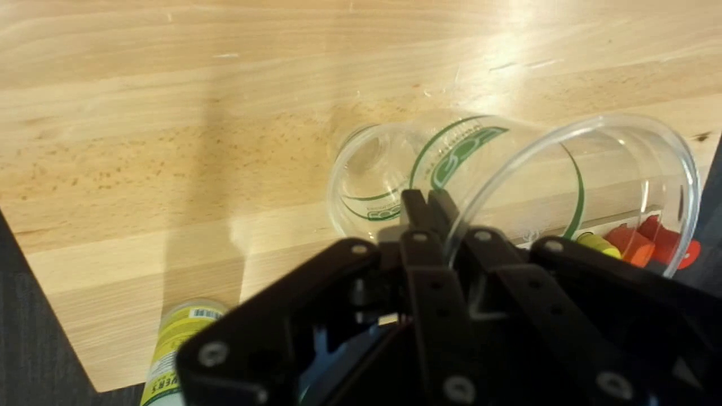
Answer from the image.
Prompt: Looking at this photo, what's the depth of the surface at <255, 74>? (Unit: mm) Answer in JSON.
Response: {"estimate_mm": 325}

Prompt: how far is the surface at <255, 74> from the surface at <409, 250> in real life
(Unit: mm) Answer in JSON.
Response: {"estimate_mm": 257}

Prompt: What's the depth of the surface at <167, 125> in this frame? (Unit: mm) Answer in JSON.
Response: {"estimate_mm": 324}

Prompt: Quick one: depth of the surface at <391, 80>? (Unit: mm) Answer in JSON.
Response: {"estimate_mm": 354}

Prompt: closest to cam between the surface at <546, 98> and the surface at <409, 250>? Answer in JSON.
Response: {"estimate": "surface at <409, 250>"}

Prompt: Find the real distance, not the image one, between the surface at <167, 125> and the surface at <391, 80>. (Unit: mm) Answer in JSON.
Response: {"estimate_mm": 186}

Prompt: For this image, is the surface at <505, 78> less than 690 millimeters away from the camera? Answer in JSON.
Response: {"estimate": true}

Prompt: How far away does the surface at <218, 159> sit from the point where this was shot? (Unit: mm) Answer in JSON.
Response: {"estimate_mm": 345}

